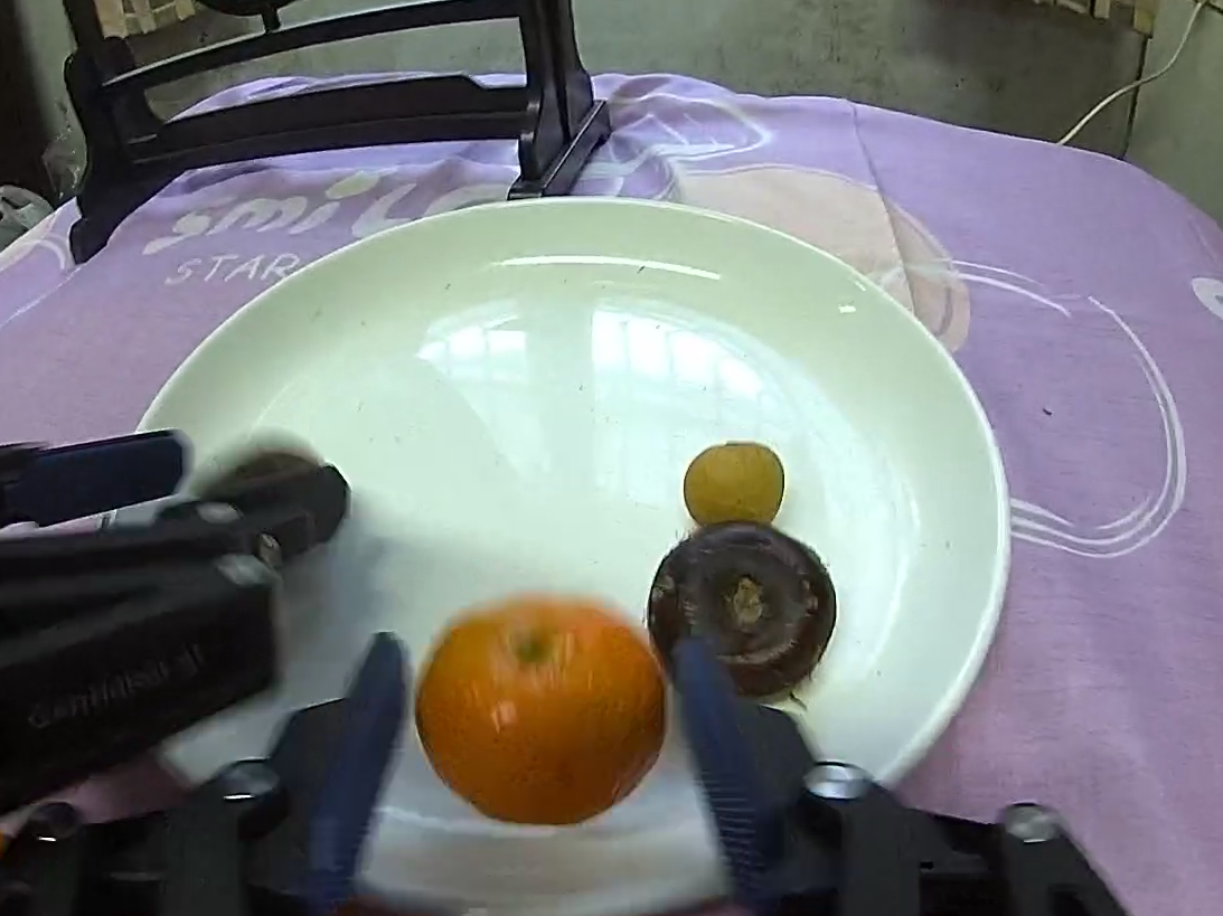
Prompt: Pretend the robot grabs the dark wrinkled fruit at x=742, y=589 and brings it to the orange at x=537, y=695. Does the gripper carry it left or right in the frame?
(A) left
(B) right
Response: A

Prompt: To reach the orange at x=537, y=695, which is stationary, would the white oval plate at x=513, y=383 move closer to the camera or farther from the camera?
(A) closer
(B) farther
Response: A

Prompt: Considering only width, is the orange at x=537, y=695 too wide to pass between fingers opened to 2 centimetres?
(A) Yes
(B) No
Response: A

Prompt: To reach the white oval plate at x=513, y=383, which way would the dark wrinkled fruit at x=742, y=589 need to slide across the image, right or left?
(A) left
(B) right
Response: A

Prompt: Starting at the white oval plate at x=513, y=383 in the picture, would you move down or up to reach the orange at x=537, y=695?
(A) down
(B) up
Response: A

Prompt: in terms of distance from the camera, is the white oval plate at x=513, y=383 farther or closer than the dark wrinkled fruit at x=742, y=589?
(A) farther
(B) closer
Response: A

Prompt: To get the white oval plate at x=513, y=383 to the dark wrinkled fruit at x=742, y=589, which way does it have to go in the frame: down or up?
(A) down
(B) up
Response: A

